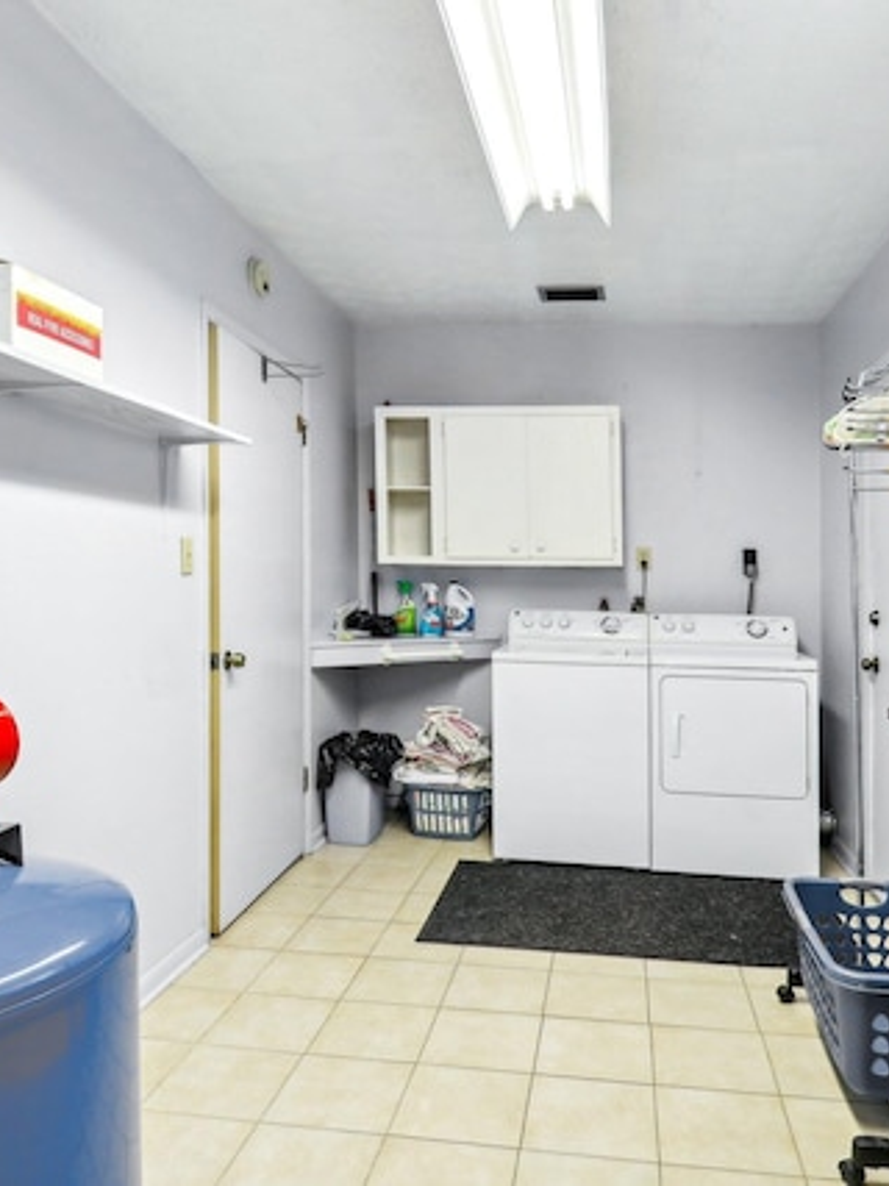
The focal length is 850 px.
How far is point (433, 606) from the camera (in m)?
4.38
